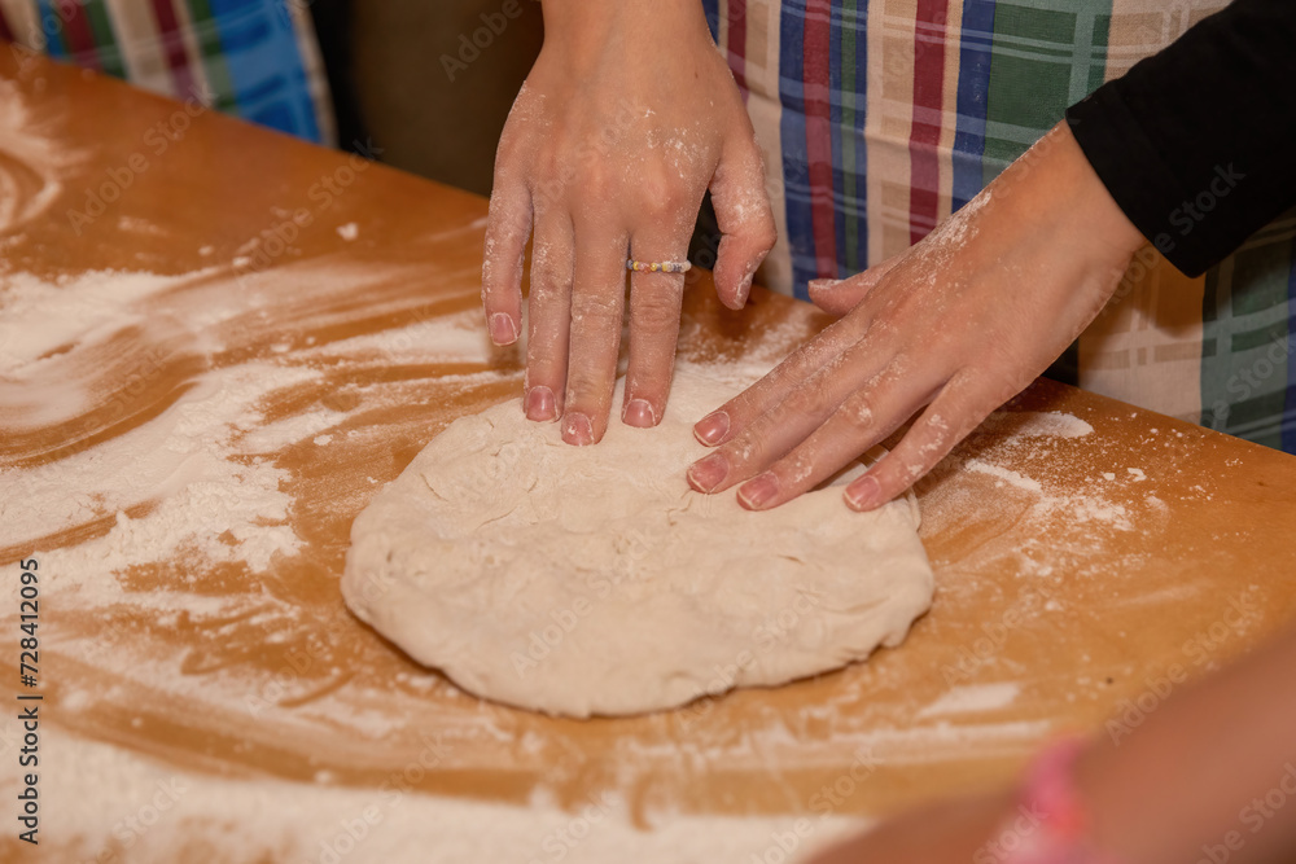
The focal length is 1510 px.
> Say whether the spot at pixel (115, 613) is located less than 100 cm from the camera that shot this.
yes
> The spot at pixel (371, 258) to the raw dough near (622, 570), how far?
26.8 cm
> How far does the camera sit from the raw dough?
51.4 cm
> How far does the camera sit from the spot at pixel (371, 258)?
71.5 cm
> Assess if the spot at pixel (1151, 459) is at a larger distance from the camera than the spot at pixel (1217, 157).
yes
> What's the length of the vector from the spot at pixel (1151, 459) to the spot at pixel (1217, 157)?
12.5 cm
